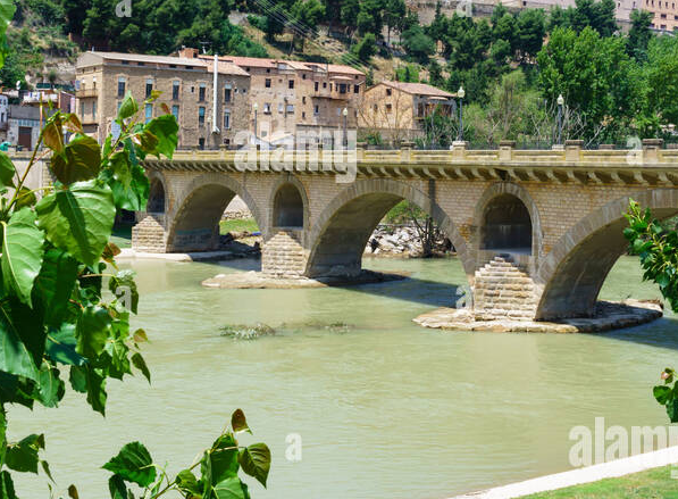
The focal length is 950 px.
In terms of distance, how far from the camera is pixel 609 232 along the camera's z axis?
29758 mm

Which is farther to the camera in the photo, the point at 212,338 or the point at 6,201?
the point at 212,338

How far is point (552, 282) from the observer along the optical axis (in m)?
31.0

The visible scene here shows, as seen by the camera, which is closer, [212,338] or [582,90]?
[212,338]

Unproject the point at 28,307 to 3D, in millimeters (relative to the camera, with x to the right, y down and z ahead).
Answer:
(-601, 111, 1815)

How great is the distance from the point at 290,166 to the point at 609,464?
28427 mm

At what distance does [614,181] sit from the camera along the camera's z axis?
94.8 feet

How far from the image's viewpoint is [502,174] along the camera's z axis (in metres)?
32.9

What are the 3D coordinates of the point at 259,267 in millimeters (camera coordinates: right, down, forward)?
(-4209, 923, 49705)

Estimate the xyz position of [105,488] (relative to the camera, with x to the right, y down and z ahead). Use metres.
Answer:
(-3.42, 3.47, 13.85)

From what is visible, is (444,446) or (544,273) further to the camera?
(544,273)

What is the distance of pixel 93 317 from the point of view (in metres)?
2.49

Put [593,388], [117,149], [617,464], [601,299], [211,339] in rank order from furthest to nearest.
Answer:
[601,299] > [211,339] > [593,388] > [617,464] > [117,149]

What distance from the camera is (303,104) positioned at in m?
73.9

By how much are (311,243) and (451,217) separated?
9.11m

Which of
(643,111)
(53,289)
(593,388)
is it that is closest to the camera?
(53,289)

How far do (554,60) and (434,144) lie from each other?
1070 centimetres

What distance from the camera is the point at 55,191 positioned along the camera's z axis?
5.81 ft

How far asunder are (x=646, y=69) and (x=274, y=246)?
120 ft

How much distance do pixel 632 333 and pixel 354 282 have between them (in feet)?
50.7

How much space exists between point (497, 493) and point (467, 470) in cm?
257

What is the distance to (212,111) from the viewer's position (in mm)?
67383

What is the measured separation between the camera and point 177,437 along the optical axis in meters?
18.0
